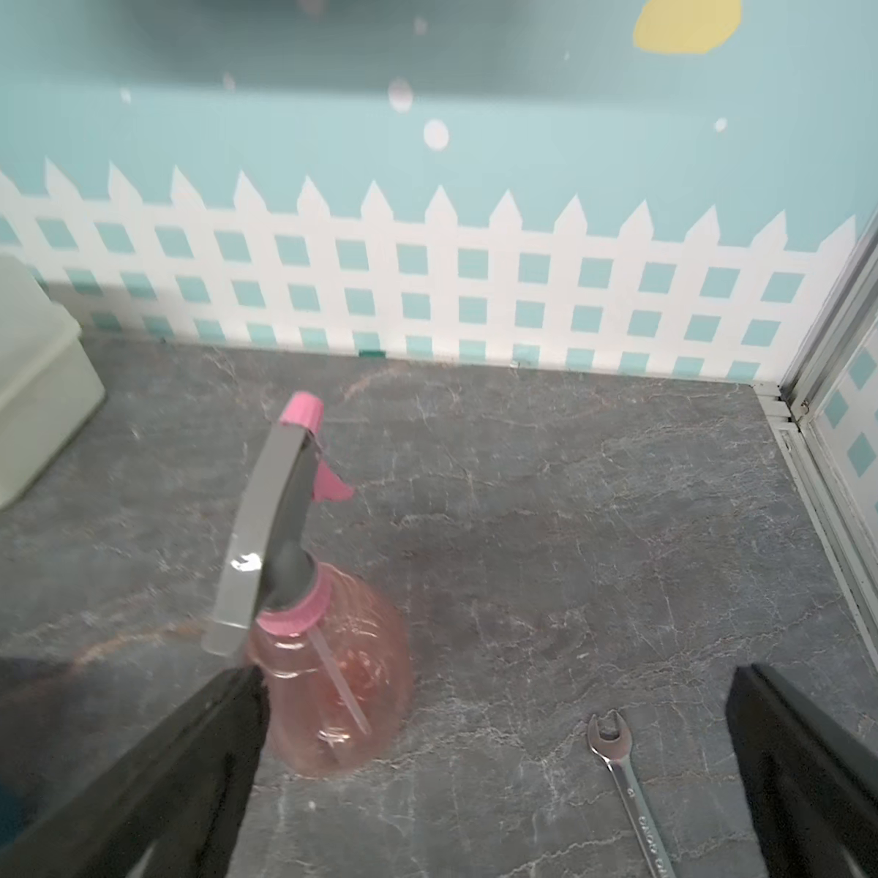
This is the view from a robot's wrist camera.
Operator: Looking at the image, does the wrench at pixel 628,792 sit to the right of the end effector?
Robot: Yep
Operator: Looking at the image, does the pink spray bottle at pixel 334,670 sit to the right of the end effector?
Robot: Nope
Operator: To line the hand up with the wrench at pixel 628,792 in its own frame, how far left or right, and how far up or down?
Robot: The alignment correction needed for the wrench at pixel 628,792 in the tool frame is 2.8 inches to the right and 8.0 inches down.
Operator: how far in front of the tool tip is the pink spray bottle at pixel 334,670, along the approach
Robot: The pink spray bottle at pixel 334,670 is 3.5 inches ahead.
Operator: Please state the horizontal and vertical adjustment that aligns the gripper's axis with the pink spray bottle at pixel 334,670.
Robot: To center the pink spray bottle at pixel 334,670 on the tool axis, the gripper moves 2.9 inches to the left and 4.0 inches down.
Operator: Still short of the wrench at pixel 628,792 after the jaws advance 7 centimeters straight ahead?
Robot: Yep
